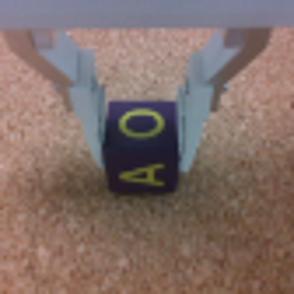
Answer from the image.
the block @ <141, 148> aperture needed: 3.2cm
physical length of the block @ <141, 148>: 4.6cm
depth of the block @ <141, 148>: 16.8cm
